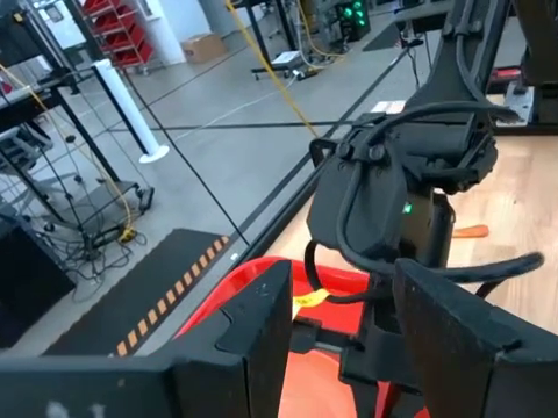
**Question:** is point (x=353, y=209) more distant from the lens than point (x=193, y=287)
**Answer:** no

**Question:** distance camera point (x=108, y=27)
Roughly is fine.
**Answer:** approx. 21 ft

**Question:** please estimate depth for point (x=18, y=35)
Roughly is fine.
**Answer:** approx. 10 ft

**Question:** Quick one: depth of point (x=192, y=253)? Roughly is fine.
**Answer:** approx. 8 ft

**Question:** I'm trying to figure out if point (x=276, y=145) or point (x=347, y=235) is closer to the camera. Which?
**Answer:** point (x=347, y=235)

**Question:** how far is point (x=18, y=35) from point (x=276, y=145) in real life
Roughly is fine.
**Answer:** approx. 7 ft

